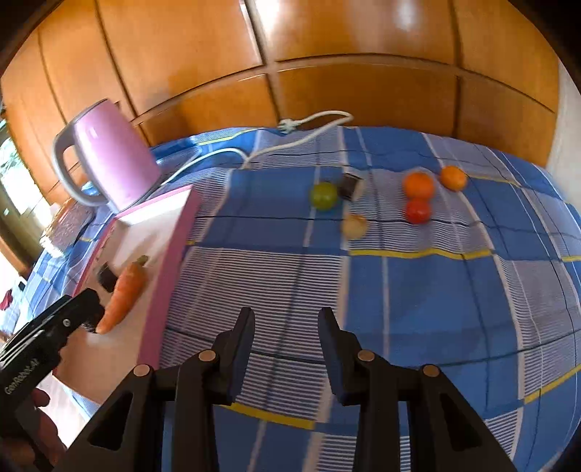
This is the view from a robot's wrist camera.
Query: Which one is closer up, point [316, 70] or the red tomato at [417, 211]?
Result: red tomato at [417, 211]
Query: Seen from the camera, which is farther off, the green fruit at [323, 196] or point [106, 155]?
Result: point [106, 155]
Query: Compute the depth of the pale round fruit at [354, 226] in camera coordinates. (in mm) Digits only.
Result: 208
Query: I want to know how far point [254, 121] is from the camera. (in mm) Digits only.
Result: 424
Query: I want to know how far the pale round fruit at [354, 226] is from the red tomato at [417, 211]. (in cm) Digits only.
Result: 7.5
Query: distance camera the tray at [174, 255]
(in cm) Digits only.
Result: 22.5
